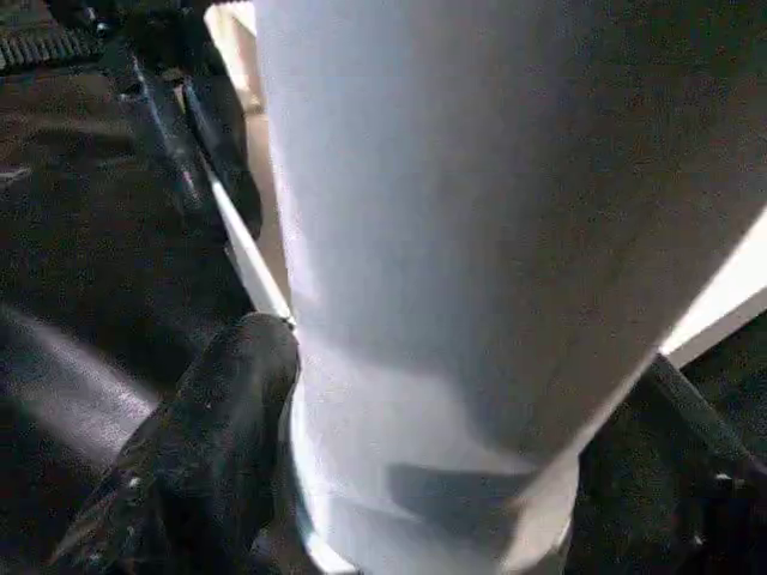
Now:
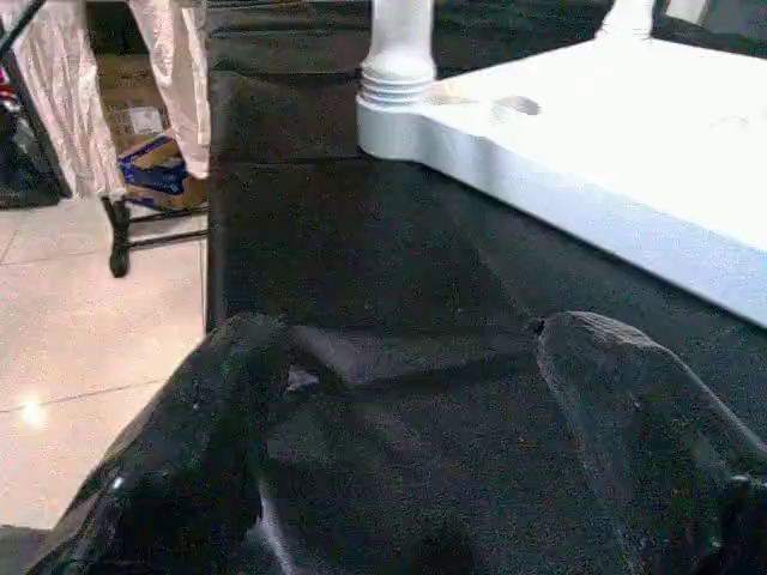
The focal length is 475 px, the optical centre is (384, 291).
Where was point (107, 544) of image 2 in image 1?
on the gripper
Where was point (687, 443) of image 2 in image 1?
on the gripper
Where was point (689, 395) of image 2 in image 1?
on the gripper
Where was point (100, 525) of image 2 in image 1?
on the gripper
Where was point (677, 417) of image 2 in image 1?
on the gripper
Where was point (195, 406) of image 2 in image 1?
on the gripper
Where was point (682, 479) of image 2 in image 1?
on the gripper
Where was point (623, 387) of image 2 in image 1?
on the gripper
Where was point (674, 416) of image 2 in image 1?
on the gripper
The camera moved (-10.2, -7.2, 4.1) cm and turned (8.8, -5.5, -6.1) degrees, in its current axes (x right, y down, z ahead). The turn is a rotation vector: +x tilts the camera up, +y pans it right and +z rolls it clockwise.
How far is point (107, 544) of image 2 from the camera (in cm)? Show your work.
In image 1: it moves with the camera, so can't triangulate
Estimated depth ≈ 5.3 cm
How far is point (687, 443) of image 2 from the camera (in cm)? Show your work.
In image 1: it moves with the camera, so can't triangulate
Estimated depth ≈ 6.5 cm
